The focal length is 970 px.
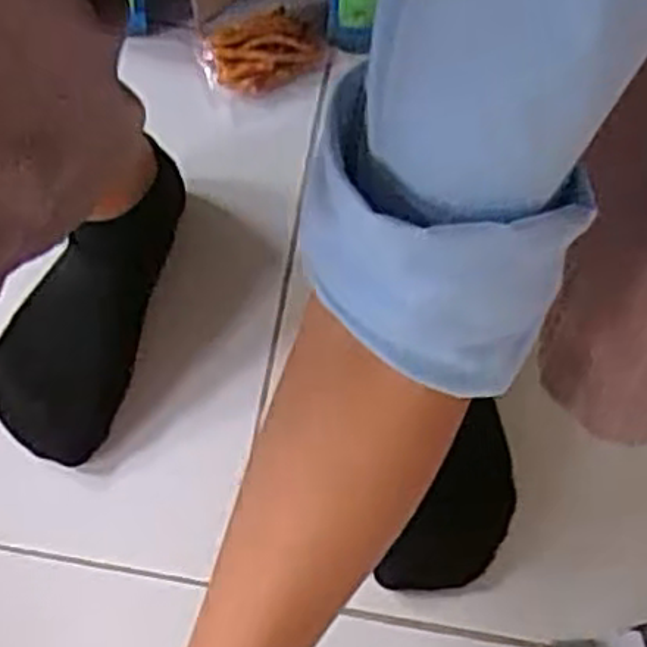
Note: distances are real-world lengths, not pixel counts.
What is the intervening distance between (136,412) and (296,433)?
0.915 feet

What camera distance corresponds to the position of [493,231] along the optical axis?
25.6 cm

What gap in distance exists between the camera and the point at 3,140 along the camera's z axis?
39.2 centimetres

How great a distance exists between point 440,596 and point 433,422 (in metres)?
0.271

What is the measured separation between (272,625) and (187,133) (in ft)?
1.411

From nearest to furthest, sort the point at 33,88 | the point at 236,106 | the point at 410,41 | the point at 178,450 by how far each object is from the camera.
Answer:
1. the point at 410,41
2. the point at 33,88
3. the point at 178,450
4. the point at 236,106

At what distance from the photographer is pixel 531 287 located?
10.90 inches

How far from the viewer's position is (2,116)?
0.372 m

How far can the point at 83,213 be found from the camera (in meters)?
0.500

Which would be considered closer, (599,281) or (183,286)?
(599,281)

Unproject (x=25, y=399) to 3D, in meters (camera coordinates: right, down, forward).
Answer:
(-0.171, 0.043, 0.545)

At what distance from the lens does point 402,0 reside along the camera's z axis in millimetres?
264

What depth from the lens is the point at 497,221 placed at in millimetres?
256

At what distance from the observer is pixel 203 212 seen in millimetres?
631

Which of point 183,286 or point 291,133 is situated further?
point 291,133

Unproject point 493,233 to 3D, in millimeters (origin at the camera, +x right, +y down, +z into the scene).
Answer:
(44, -23, 256)

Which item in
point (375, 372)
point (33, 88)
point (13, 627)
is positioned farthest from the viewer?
point (13, 627)

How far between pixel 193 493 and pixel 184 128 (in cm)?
25.9

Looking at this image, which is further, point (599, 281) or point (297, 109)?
point (297, 109)

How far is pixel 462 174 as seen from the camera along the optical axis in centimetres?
25.4

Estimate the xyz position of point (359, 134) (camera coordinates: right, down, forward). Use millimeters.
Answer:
(10, -55, 288)

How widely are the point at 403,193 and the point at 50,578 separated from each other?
36.1cm

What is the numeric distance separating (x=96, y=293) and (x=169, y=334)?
61 millimetres
